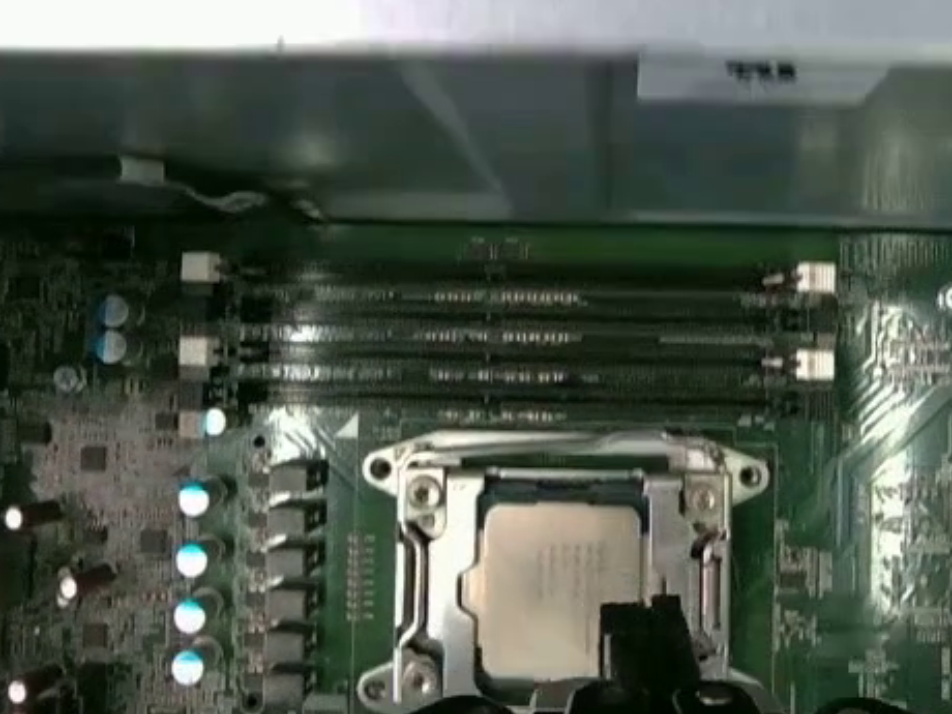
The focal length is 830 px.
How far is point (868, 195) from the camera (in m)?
0.171
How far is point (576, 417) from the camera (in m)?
0.209
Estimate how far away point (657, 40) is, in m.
0.063
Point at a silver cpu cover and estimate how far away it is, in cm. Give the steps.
Location: (528, 530)
Edge pixels: (398, 572), (727, 572)
Apparent span = 727 - 398 = 329 px
Real span: about 8.2 cm
Depth = focal length * real span / apparent span = 830 * 8.2 / 329 = 20.7 cm
